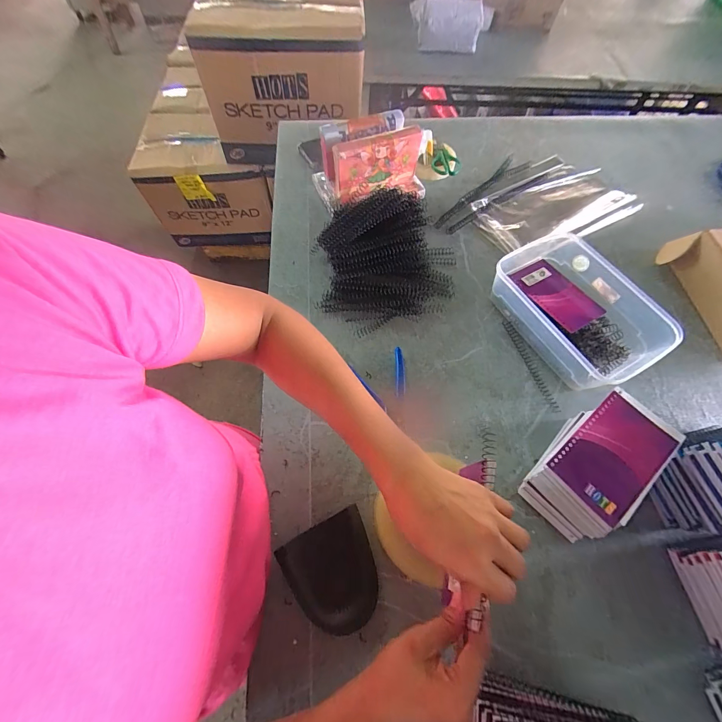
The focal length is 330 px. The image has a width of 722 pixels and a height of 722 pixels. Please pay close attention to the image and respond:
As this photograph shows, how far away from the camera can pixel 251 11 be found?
3.666ft

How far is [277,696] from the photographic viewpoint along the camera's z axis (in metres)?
0.328

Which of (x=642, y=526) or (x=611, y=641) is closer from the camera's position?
(x=611, y=641)

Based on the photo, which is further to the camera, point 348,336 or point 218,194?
point 218,194

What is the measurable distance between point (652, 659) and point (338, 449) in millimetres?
404

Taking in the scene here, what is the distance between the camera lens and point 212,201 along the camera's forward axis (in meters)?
1.397

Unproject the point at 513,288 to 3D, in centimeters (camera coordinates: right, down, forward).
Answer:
(22.6, -10.8, 49.4)

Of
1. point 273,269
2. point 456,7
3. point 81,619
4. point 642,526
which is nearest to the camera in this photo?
point 81,619

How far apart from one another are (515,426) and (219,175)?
1377mm

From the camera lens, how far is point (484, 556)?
227 millimetres

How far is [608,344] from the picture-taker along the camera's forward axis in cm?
50.7

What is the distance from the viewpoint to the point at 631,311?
50.1 cm

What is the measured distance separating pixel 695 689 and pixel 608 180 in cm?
84.2

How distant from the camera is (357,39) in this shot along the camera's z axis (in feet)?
3.393

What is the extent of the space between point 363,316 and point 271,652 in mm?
422

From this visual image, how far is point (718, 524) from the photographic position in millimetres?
359

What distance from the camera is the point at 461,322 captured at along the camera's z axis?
0.532m

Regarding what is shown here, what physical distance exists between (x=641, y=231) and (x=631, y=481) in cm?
55.8

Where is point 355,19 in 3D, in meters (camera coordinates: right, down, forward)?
(-0.015, -1.016, 0.992)

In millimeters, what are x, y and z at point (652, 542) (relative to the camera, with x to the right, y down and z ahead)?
(349, 218, 400)

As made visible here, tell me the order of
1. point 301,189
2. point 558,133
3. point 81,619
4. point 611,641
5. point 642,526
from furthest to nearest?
1. point 558,133
2. point 301,189
3. point 642,526
4. point 611,641
5. point 81,619

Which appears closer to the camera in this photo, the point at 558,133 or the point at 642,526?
the point at 642,526

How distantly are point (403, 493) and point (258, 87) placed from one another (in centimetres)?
132.6
